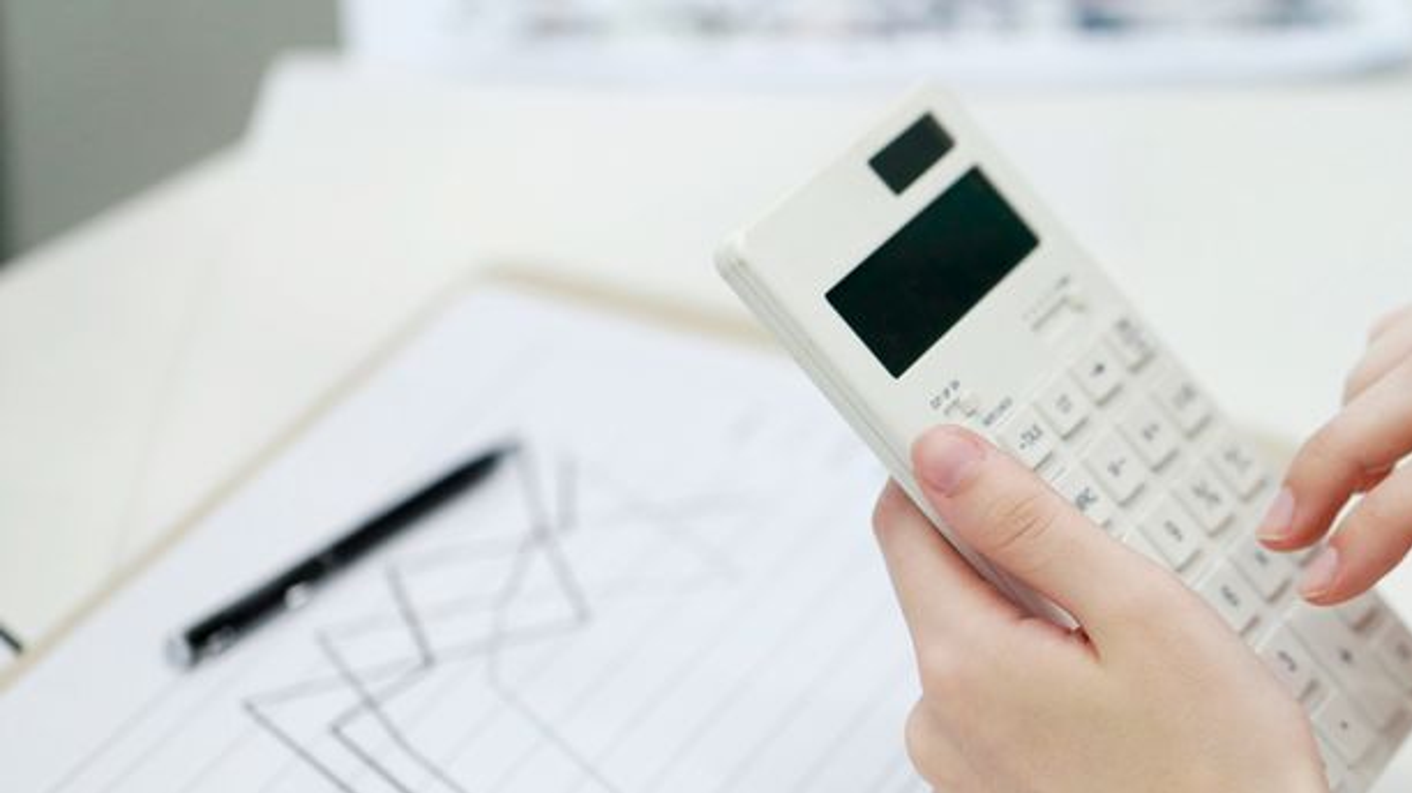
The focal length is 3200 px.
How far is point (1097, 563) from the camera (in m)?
0.696
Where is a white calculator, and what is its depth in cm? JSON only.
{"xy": [1057, 393], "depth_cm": 75.4}
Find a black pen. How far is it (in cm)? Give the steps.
Pixel: (324, 563)
Endpoints: (171, 660), (513, 443)
Size in the image = √((513 − 171)² + (660 − 443)²) = 405 px
Real size ≈ 10.6 cm
Distance from the camera = focal length × real size / size in the image = 3200 × 10.6 / 405 = 83.8 cm
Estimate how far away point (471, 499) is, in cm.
88.3
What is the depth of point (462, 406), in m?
0.920
